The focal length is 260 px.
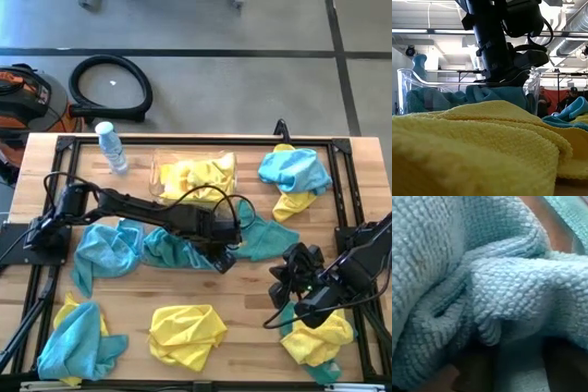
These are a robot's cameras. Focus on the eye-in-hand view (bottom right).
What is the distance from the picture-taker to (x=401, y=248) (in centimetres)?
7.6

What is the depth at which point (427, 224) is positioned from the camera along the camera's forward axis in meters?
0.081

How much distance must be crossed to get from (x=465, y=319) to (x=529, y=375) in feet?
0.109

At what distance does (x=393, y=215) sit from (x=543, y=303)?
0.052 m

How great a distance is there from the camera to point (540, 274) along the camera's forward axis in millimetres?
78

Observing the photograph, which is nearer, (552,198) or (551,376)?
(551,376)

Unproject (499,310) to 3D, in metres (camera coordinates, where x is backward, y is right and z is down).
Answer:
(-0.078, 0.003, 0.005)

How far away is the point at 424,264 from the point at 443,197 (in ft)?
0.076

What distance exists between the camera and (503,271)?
0.081 m

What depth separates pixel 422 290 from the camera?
0.276ft

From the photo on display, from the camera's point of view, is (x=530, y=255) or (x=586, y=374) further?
(x=530, y=255)

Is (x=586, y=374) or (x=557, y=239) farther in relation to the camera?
(x=557, y=239)

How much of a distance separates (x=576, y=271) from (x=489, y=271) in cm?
2.7

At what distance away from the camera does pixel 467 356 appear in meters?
0.078

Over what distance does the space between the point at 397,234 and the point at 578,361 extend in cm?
6.5

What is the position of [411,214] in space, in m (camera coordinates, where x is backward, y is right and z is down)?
(-0.078, -0.023, -0.024)

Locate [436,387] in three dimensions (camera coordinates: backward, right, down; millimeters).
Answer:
(-60, -13, 22)

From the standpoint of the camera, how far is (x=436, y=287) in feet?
0.292

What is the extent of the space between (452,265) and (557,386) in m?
0.056

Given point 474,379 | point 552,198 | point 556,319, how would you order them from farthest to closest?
point 552,198 > point 556,319 > point 474,379

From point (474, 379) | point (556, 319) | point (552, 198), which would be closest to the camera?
point (474, 379)

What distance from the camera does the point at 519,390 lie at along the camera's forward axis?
0.314ft

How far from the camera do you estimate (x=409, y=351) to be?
81mm
